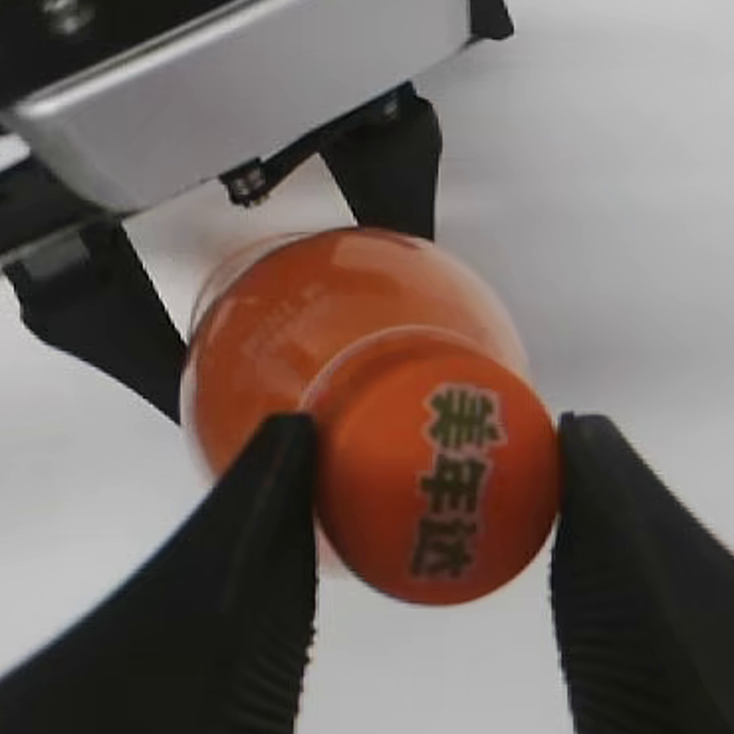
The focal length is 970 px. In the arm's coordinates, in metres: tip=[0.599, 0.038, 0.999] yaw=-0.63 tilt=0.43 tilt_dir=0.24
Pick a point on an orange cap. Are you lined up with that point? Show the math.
Orange cap: at (439, 473)
Where the gripper would land: (439, 495)
Error right in the image: about -0.004 m
Error up in the image: about 0.007 m
Image right, in the arm's axes = (cos(yaw), sin(yaw)) = (cos(-0.63), sin(-0.63)) = (0.808, -0.589)
Image up, in the arm's axes = (-sin(yaw), cos(yaw)) = (0.589, 0.808)
Move = error right * image right + error up * image up = -0.004 * (0.808, -0.589) + 0.007 * (0.589, 0.808) = (0.001, 0.008) m
Target = tip + move = (0.599, 0.038) + (0.001, 0.008) = (0.600, 0.046) m
Length of the move = sqrt(0.001^2 + 0.008^2) = 0.008 m
Lined up (within 0.02 m)? 0.008 < 0.02, so yes
